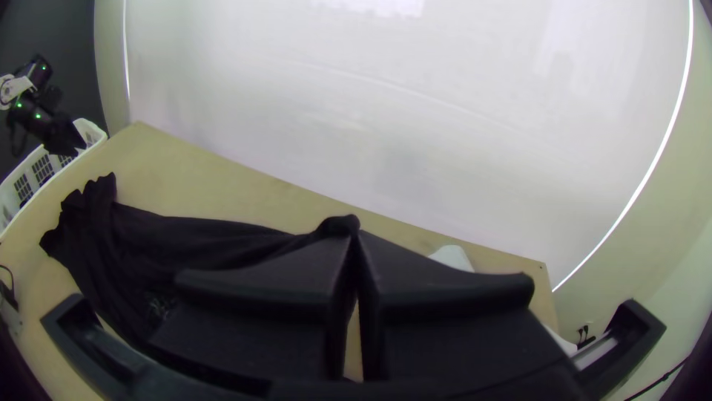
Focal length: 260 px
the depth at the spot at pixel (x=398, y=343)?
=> 34 mm
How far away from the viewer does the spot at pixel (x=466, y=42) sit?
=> 394 mm
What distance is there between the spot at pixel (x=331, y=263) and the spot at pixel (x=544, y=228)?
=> 700 mm
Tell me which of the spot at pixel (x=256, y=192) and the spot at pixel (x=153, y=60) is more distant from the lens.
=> The spot at pixel (x=153, y=60)
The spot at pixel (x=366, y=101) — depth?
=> 509 mm
